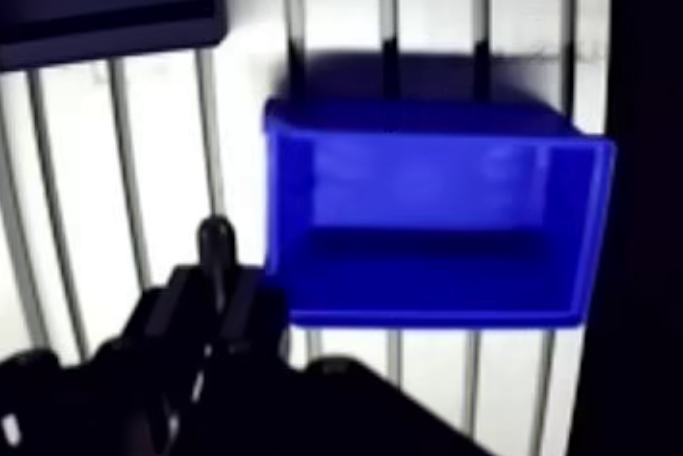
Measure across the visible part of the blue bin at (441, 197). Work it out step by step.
Physical span ≈ 17.2 cm
Edges: (271, 213), (605, 217)
Span in pixels = sqrt((605 - 271)^2 + (217 - 213)^2) = 334 px
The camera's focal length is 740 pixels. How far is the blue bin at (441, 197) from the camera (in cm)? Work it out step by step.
Depth = focal length * physical span / span in pixels = 740 * 17.2 / 334 = 38.1 cm
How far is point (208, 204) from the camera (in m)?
0.418
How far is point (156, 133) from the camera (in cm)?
39.9
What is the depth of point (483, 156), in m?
0.413
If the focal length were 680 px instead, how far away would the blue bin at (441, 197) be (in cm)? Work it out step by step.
Depth = focal length * physical span / span in pixels = 680 * 17.2 / 334 = 35.0 cm
